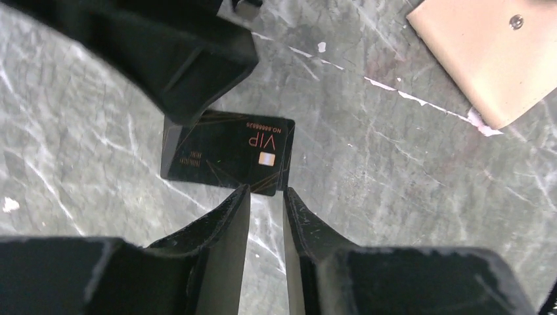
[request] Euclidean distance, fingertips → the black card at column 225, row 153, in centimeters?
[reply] ~7.0 cm
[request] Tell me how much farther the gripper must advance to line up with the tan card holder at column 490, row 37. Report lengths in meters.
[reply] ~0.101 m
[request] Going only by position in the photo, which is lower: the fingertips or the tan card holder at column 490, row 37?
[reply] the fingertips
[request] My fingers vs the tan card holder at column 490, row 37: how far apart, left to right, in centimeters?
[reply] 14.6 cm right
